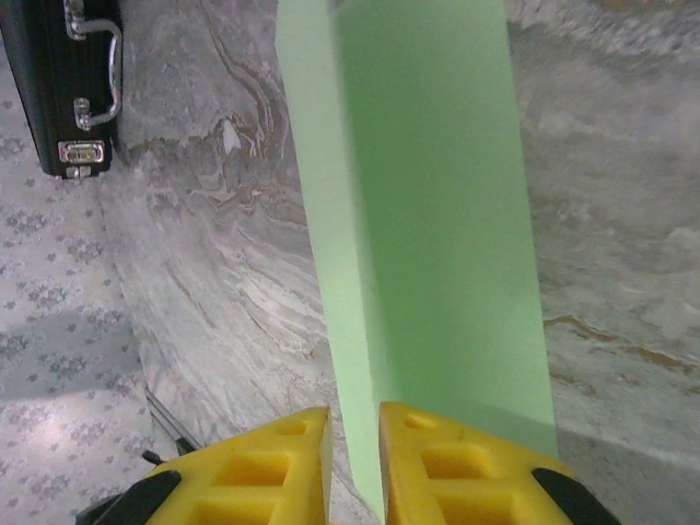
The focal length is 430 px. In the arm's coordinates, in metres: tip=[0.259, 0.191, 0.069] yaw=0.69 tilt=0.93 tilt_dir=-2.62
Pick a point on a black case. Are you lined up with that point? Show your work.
Black case: at (61, 43)
Where the gripper would land if it went straight down: (496, 350)
Gap right in the image ~ -0.374 m
Gap up in the image ~ 0.133 m
Image right, in the arm's axes = (cos(yaw), sin(yaw)) = (cos(0.69), sin(0.69)) = (0.771, 0.637)
Image up, in the arm's axes = (-sin(yaw), cos(yaw)) = (-0.637, 0.771)
Move = gap right * image right + gap up * image up = -0.374 * (0.771, 0.637) + 0.133 * (-0.637, 0.771) = (-0.373, -0.136) m
New position = tip + move = (0.259, 0.191) + (-0.373, -0.136) = (-0.114, 0.055) m
Distance to move = sqrt((-0.373)**2 + (-0.136)**2) = 0.397 m
Lined up (within 0.02 m)? 0.397 >= 0.02, so no
